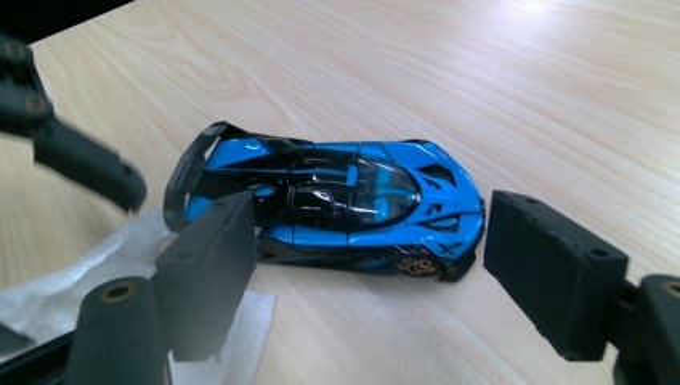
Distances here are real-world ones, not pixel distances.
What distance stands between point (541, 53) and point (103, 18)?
411mm

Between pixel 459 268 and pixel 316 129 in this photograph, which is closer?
pixel 459 268

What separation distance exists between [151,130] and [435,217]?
0.202m

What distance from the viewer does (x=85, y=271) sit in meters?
0.180

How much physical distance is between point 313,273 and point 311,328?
2.6cm

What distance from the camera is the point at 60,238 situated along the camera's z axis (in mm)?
194

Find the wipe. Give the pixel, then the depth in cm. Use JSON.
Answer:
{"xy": [48, 308], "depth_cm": 17.0}

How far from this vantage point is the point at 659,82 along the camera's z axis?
22.3 cm

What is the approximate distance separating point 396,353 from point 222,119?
186 mm

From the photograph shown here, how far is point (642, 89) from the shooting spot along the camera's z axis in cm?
22.2

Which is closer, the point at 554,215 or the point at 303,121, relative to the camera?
the point at 554,215

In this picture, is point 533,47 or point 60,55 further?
point 60,55

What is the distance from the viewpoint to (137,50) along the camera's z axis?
1.015 feet

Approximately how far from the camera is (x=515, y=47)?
0.261 metres

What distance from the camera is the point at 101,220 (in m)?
0.199

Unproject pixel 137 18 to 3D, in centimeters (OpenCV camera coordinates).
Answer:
(-20.3, -17.6, 34.8)

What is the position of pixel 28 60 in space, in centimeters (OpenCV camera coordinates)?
(-11.5, -4.9, 12.8)

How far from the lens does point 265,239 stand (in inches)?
6.12
